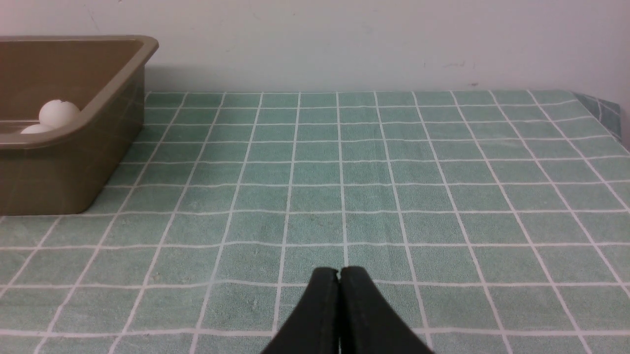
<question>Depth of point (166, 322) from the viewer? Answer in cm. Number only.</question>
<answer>30</answer>
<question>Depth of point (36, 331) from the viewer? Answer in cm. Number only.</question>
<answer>29</answer>
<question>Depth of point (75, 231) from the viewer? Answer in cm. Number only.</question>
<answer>37</answer>
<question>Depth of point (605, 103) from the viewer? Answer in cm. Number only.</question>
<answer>58</answer>
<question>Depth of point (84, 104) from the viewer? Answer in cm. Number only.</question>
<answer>51</answer>
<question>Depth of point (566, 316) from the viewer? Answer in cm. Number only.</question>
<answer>29</answer>
